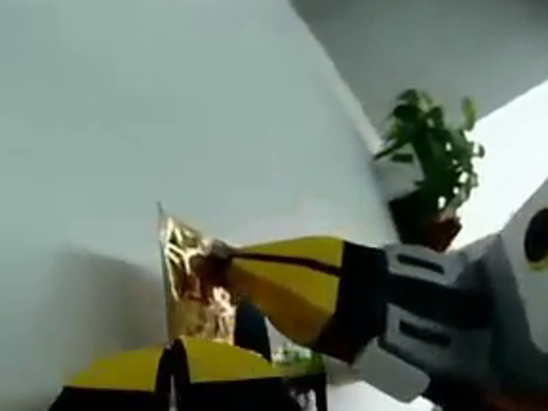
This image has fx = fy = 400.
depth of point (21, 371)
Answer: 9.6 cm
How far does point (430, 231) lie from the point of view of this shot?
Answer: 111.0 cm
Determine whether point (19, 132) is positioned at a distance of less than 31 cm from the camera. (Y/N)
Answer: Y
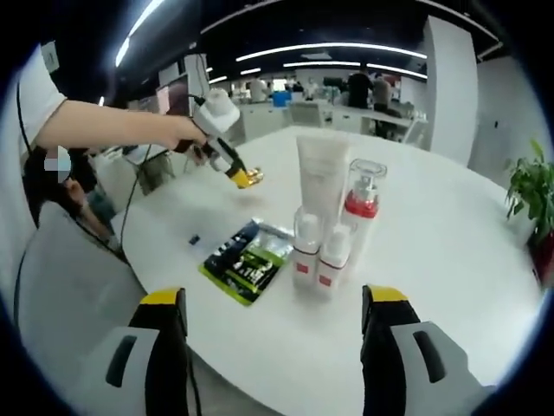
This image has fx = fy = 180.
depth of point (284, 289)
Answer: 24.2 cm
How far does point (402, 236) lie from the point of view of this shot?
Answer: 29.7 cm
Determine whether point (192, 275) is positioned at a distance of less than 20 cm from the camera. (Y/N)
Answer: N
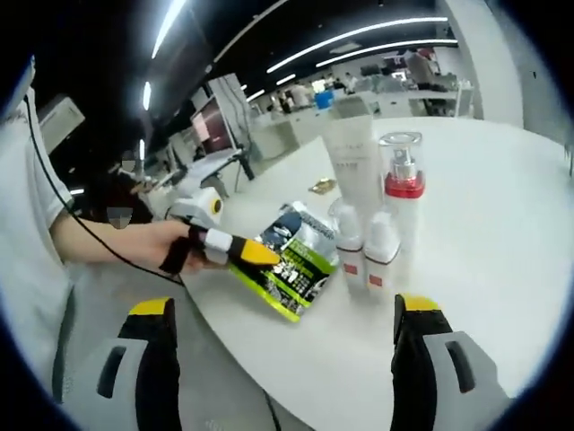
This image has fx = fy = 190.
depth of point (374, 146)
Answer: 14.6 cm
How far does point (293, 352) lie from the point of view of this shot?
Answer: 17.7 cm
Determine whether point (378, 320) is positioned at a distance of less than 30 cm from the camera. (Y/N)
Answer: Y
